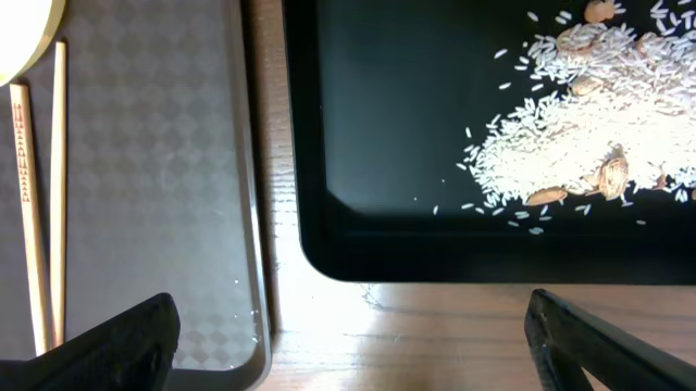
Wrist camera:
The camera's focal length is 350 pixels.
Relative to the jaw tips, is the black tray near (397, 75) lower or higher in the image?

higher

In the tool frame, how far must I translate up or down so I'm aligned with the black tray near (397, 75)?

up by 5.0cm

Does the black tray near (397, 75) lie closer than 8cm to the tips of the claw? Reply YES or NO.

NO

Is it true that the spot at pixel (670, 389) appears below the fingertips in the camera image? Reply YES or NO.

YES

